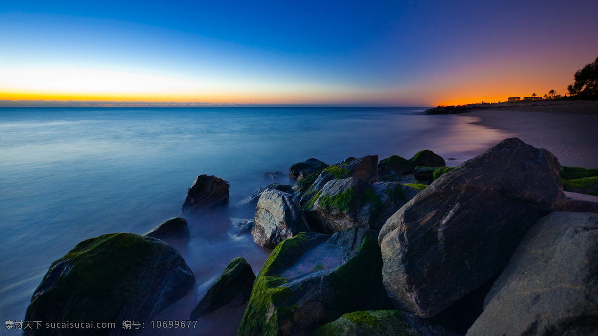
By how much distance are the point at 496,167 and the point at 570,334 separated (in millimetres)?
2039

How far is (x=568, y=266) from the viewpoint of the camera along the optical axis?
2252mm

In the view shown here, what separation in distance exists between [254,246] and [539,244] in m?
5.26

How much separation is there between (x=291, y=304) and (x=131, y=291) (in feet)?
8.67

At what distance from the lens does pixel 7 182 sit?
12.8m

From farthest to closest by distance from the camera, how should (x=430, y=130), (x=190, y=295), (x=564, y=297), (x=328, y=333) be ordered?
(x=430, y=130)
(x=190, y=295)
(x=328, y=333)
(x=564, y=297)

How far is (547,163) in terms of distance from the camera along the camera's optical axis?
365 centimetres

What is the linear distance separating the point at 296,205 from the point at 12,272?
22.3ft

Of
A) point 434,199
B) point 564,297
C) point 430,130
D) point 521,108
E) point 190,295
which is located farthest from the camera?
point 521,108

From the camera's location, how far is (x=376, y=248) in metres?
3.93

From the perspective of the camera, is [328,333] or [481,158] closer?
[328,333]

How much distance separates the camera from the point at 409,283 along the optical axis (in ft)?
9.98

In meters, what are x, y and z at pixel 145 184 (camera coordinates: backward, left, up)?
(-12.86, 7.63, -0.81)

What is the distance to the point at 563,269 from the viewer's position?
227 cm

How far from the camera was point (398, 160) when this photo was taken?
11094 millimetres

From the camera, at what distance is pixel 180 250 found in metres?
6.49

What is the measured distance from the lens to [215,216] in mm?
8594

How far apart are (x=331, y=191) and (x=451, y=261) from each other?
3030mm

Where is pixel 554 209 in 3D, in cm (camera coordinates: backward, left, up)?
(-333, -329, -54)

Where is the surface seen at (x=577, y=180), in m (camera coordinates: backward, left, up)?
(-6.62, -7.15, -0.33)

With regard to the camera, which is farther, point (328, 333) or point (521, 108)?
point (521, 108)

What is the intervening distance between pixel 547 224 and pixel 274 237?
4492 millimetres

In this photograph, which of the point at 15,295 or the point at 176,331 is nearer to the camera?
the point at 176,331
